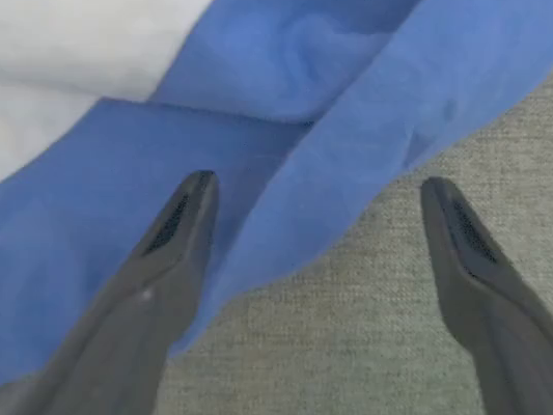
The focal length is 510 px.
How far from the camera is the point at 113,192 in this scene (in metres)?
0.126

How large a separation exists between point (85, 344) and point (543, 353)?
0.062m

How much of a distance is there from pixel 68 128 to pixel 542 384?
0.366 feet

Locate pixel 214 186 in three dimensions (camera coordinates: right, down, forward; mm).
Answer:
(-13, -5, 107)

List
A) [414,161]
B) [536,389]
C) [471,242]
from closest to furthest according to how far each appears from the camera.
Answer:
[536,389], [471,242], [414,161]

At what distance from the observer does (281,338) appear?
13.4cm

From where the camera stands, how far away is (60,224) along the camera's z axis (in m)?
0.128

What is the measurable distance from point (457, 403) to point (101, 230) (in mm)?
96

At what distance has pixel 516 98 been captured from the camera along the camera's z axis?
0.121m

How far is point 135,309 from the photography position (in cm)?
7.8

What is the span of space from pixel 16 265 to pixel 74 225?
0.054ft

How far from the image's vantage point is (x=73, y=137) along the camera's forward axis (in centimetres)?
12.6

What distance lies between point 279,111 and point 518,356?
0.226 feet

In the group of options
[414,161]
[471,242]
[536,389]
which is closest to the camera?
[536,389]

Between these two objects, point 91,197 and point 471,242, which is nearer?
point 471,242

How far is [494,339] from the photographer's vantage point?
75 mm

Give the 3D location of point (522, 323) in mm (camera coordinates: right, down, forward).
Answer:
(35, 17, 75)

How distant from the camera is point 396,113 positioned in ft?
0.347

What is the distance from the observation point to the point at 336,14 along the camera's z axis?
0.380ft

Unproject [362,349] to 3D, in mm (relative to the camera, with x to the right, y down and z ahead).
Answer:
(22, 35, 132)

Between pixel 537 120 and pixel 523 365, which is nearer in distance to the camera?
pixel 523 365
